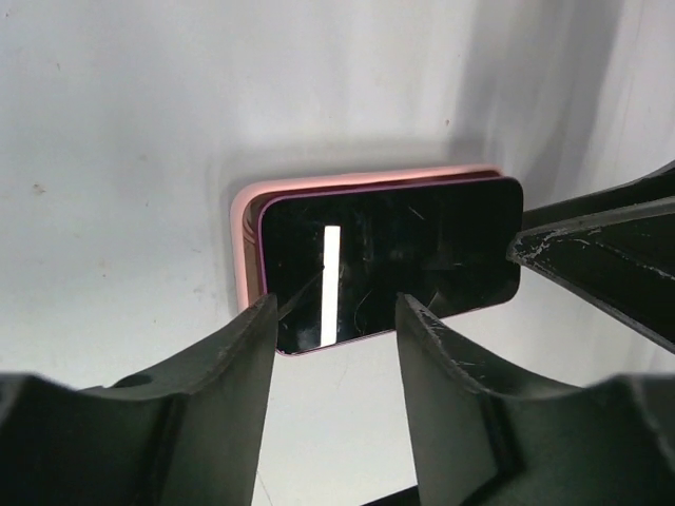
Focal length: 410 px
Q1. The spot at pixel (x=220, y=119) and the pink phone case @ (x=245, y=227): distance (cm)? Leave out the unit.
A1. 4.3

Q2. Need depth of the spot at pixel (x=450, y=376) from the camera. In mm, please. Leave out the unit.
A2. 77

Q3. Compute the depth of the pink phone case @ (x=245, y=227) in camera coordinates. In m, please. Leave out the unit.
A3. 0.164

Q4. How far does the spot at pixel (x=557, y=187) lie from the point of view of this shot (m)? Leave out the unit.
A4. 0.250

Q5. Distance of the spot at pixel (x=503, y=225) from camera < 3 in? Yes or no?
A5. No.

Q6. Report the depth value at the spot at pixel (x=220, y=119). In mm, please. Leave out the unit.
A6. 162

